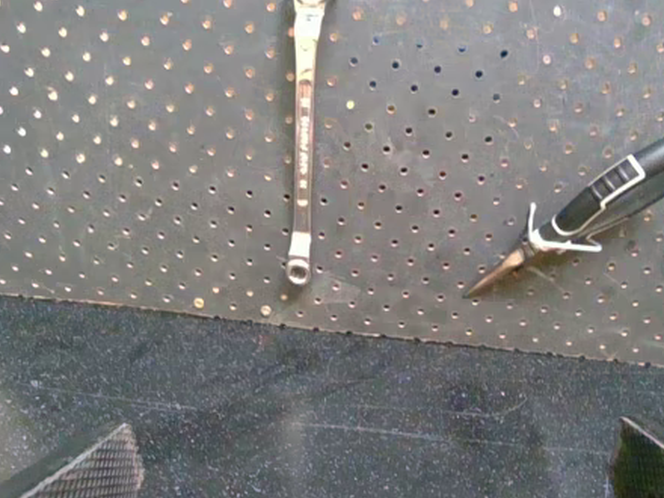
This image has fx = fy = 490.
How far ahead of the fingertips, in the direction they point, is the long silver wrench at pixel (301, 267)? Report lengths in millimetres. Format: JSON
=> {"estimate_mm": 241}
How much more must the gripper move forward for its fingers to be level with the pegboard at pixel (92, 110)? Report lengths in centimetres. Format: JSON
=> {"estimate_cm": 25.1}
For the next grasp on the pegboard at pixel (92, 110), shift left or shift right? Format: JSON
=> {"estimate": "left"}
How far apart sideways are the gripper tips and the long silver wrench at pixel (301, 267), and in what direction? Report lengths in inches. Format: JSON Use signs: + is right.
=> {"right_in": -2.4}
